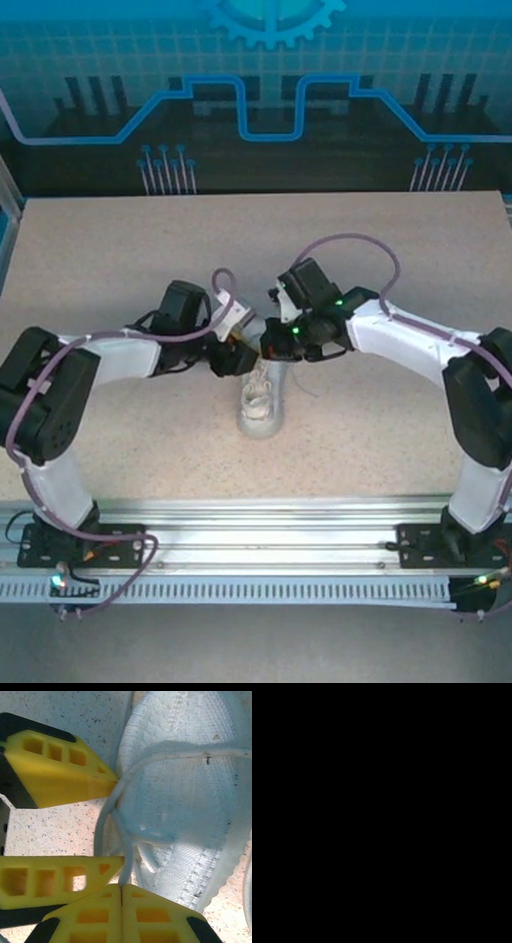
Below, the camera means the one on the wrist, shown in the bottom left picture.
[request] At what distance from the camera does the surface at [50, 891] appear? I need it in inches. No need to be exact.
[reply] Its depth is about 3 in.
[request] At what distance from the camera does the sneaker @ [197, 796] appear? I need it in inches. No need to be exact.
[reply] Its depth is about 5 in.
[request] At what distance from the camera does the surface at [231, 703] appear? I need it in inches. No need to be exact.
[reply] Its depth is about 4 in.
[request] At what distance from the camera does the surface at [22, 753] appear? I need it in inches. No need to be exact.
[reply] Its depth is about 4 in.
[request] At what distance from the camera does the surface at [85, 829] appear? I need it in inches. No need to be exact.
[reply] Its depth is about 8 in.
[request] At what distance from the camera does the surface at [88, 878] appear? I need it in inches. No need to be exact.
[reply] Its depth is about 4 in.
